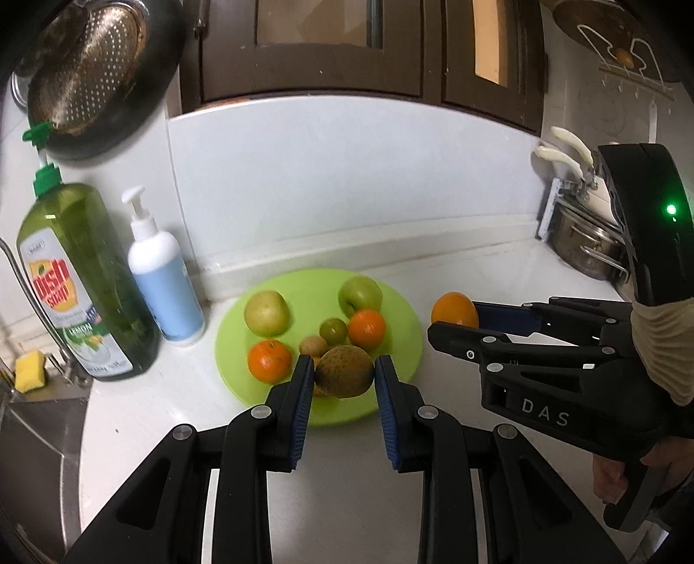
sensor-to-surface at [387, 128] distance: 298mm
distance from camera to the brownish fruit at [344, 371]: 113mm
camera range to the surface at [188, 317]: 259mm
